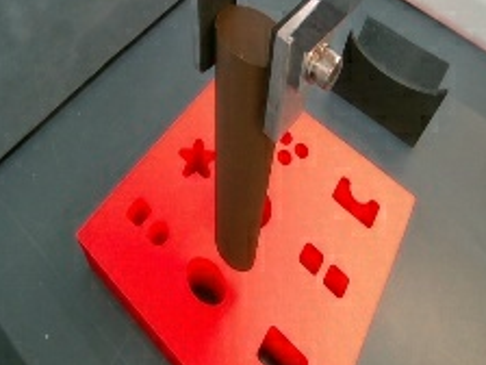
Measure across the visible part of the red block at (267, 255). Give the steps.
Actual size ≈ 23.1 cm
Edges: (174, 361), (357, 154)
Size in the image = √((357 − 174)² + (361 − 154)²) = 276 px
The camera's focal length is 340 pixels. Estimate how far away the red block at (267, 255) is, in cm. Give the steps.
Depth = focal length × actual size ÷ size in the image = 340 × 23.1 ÷ 276 = 28.5 cm
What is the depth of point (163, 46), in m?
0.481
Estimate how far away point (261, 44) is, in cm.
14.1
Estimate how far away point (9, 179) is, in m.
0.370
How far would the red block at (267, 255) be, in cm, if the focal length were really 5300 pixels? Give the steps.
Depth = focal length × actual size ÷ size in the image = 5300 × 23.1 ÷ 276 = 443.6 cm
